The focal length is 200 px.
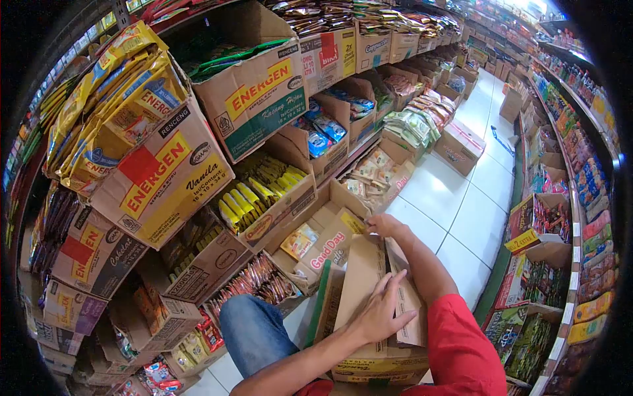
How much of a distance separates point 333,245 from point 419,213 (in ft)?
1.45

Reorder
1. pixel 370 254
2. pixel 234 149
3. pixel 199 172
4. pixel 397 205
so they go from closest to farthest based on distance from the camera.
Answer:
pixel 199 172 < pixel 234 149 < pixel 370 254 < pixel 397 205

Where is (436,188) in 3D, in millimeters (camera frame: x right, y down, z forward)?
(620, -92, 907)

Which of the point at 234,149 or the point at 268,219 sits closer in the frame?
the point at 234,149

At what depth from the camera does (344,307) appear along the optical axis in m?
0.40

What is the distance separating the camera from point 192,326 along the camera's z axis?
50.0 centimetres

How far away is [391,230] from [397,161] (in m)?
0.52

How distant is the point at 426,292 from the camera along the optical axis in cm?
34.6

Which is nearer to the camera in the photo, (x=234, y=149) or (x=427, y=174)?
(x=234, y=149)

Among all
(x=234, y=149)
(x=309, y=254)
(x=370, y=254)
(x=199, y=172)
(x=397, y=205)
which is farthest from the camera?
(x=397, y=205)

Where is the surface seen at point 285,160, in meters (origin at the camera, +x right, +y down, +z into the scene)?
(-0.109, -0.165, 0.712)

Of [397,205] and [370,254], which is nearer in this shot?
[370,254]

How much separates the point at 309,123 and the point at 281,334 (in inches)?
26.20

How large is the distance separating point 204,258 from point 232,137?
36.5 cm

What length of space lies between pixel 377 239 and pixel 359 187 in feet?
1.03

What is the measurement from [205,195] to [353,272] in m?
0.39

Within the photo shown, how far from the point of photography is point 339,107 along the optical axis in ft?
2.12

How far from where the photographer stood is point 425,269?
376mm

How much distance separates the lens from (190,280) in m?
0.49

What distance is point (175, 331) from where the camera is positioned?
0.43 meters

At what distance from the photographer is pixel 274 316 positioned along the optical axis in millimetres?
513

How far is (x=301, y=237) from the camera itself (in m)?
0.82

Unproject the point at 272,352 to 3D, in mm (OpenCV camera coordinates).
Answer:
(-106, 359, 397)
